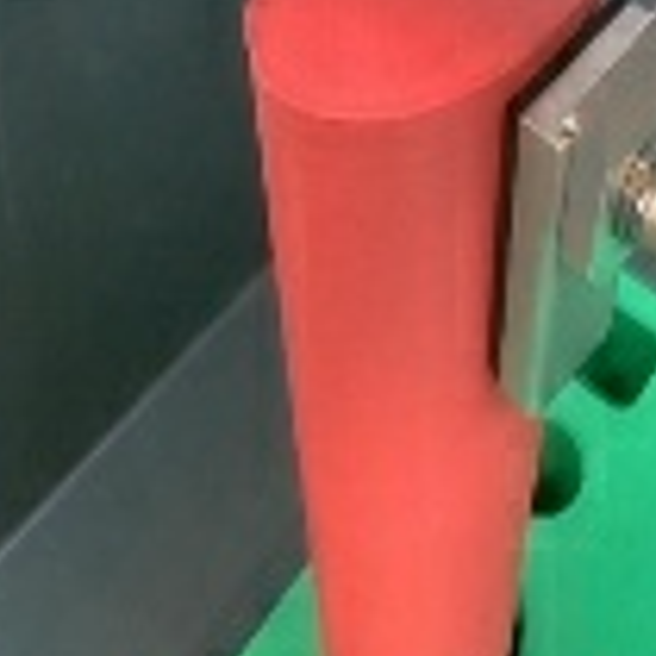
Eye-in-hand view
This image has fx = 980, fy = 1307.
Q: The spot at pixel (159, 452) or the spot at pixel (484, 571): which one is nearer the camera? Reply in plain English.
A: Comparing how far the spot at pixel (159, 452) and the spot at pixel (484, 571) are from the camera, the nearer is the spot at pixel (484, 571).
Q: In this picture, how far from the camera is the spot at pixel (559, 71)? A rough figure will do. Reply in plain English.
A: The z-distance from the camera to the spot at pixel (559, 71) is 106 mm.
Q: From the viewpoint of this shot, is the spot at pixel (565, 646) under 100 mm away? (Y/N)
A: N
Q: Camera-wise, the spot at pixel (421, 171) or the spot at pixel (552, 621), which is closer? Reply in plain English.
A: Comparing how far the spot at pixel (421, 171) and the spot at pixel (552, 621) are from the camera, the nearer is the spot at pixel (421, 171).
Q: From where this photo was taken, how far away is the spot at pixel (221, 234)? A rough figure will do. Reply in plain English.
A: The camera is separated from the spot at pixel (221, 234) by 353 mm.
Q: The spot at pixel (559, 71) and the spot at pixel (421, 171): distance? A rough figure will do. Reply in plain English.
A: Straight-line distance, the spot at pixel (559, 71) to the spot at pixel (421, 171): 17 mm.
